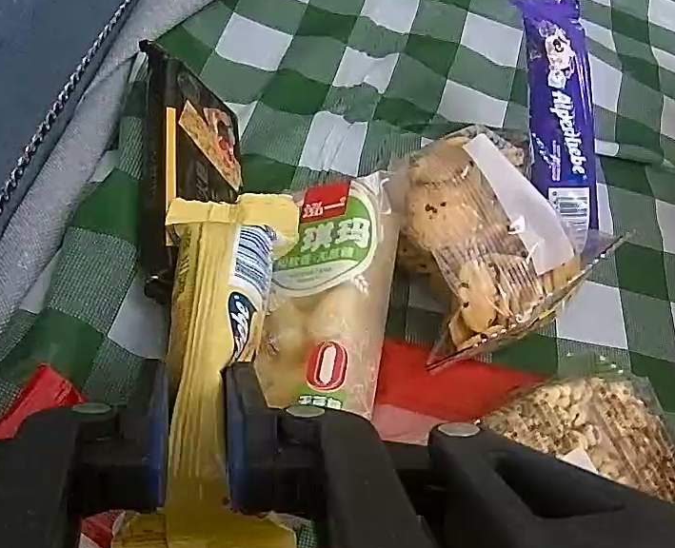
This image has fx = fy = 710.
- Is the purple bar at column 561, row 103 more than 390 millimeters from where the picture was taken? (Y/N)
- N
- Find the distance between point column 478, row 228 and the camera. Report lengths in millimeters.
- Looks like 236 millimeters.
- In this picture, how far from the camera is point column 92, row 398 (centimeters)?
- 19.3 centimeters or so.
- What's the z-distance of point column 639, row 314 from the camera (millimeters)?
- The camera is 284 millimeters from point column 639, row 314.
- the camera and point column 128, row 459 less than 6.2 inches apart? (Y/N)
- Y
